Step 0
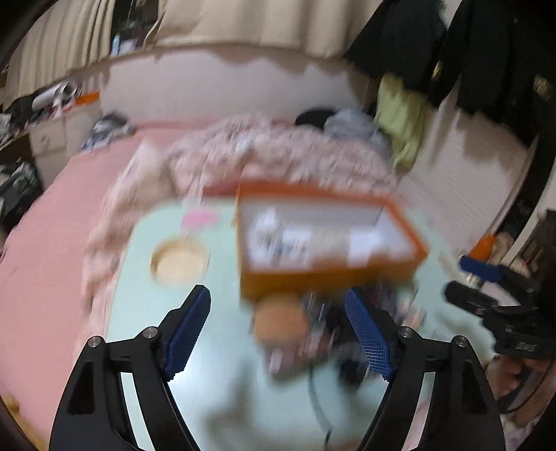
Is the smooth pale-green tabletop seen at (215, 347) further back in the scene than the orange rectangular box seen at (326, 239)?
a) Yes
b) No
b
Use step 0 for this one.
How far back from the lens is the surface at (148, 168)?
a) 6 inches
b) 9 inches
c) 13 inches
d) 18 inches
c
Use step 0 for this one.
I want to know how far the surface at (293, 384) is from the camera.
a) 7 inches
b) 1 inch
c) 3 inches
a
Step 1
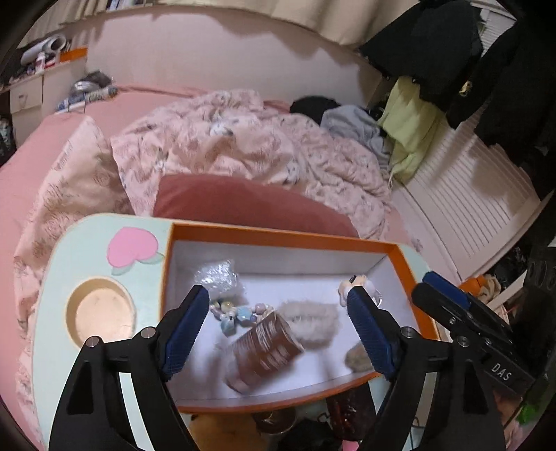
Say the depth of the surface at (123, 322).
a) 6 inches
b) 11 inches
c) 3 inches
a
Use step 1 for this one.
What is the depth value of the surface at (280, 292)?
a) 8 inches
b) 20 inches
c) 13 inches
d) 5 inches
a
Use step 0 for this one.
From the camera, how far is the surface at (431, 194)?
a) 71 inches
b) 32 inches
b
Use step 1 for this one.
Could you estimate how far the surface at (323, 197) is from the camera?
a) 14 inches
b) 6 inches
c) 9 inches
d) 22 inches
d
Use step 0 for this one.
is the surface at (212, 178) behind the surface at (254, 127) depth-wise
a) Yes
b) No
b
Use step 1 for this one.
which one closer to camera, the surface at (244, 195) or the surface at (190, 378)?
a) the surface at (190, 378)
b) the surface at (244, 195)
a
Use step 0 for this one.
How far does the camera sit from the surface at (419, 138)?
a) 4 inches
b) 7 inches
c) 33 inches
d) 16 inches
c
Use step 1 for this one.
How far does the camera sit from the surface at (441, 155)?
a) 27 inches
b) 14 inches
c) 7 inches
a
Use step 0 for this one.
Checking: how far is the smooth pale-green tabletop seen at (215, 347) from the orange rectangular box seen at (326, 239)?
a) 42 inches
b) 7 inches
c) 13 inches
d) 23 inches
b
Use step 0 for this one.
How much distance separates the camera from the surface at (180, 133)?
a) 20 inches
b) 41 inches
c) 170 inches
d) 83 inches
b
